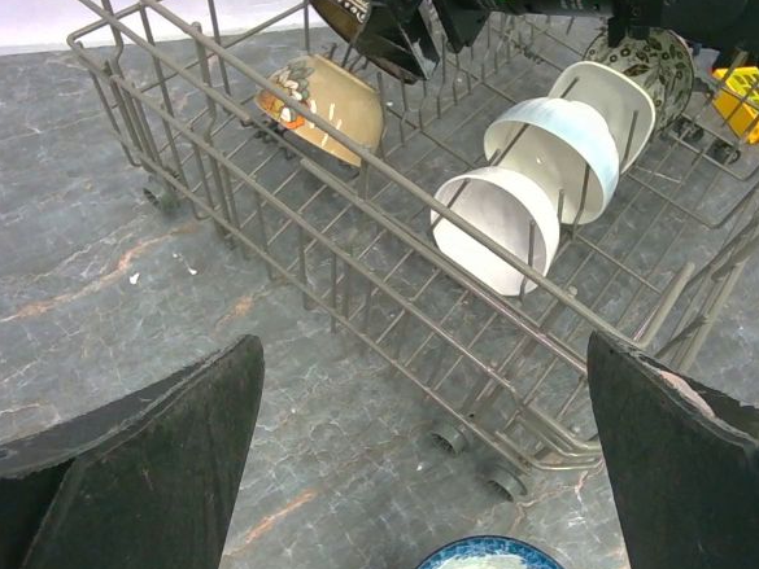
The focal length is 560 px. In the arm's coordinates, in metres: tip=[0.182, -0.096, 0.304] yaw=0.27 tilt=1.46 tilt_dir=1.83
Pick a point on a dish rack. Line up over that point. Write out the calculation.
Dish rack: at (378, 249)
Going straight down, the gripper lands at: (375, 531)
Error right in the image ≈ -0.009 m
Error up in the image ≈ 0.243 m
Image right, in the arm's axes = (cos(yaw), sin(yaw)) = (cos(0.27), sin(0.27)) = (0.964, 0.267)
Image up, in the arm's axes = (-sin(yaw), cos(yaw)) = (-0.267, 0.964)
Move = error right * image right + error up * image up = -0.009 * (0.964, 0.267) + 0.243 * (-0.267, 0.964) = (-0.074, 0.232) m
New position = tip + move = (0.182, -0.096) + (-0.074, 0.232) = (0.108, 0.136) m
Length of the move = sqrt((-0.074)^2 + 0.232^2) = 0.244 m
Lined up already (within 0.02 m)? 0.244 >= 0.02, so no
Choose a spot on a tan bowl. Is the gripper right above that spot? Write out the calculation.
Tan bowl: at (323, 87)
Going straight down, the gripper lands at: (375, 531)
Error right in the image ≈ -0.062 m
Error up in the image ≈ 0.304 m
Image right, in the arm's axes = (cos(yaw), sin(yaw)) = (cos(0.27), sin(0.27)) = (0.964, 0.267)
Image up, in the arm's axes = (-sin(yaw), cos(yaw)) = (-0.267, 0.964)
Move = error right * image right + error up * image up = -0.062 * (0.964, 0.267) + 0.304 * (-0.267, 0.964) = (-0.141, 0.277) m
New position = tip + move = (0.182, -0.096) + (-0.141, 0.277) = (0.041, 0.181) m
Length of the move = sqrt((-0.141)^2 + 0.277^2) = 0.311 m
Lined up (within 0.02 m)? 0.311 >= 0.02, so no
